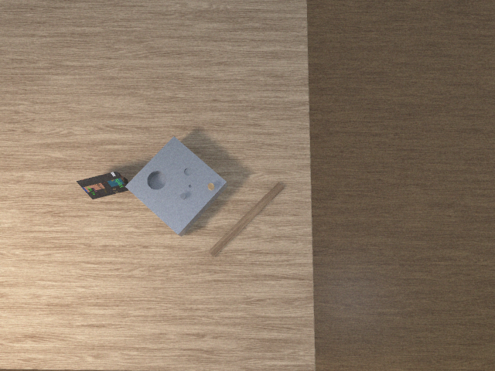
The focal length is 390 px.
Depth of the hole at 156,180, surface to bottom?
2.6 centimetres.
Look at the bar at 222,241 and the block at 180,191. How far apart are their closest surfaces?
7.0 centimetres.
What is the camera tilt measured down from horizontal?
78 degrees.
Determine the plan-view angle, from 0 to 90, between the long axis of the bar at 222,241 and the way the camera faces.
45 degrees.
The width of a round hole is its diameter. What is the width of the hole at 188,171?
1.9 centimetres.
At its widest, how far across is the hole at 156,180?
4.4 centimetres.
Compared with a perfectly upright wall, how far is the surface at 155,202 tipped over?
90 degrees.
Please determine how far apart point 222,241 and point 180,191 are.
15.2 centimetres.
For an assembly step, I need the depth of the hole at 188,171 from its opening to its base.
0.5 centimetres.
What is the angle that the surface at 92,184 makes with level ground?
72 degrees.
